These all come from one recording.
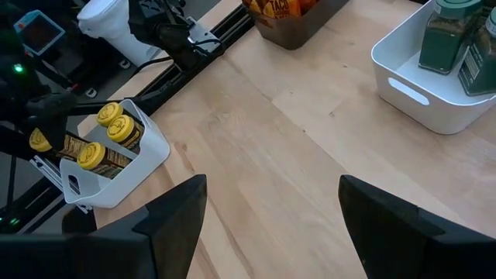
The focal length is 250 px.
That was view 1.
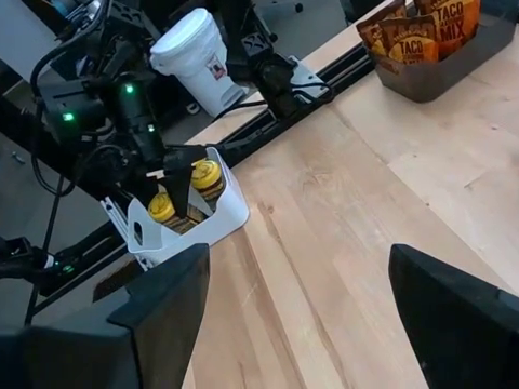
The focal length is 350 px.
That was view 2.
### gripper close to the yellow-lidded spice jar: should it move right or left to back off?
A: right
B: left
A: right

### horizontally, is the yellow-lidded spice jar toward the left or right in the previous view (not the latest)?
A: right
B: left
B: left

